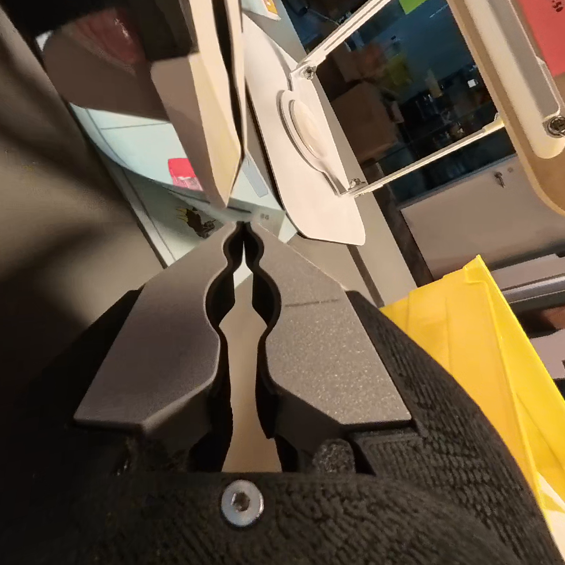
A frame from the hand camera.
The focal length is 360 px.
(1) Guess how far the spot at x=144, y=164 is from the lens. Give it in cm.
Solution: I'd say 16.0 cm.
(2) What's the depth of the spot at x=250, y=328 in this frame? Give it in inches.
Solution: Roughly 7.6 in from the viewpoint.
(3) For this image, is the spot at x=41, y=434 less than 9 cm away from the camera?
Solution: yes
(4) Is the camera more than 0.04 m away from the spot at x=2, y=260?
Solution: yes
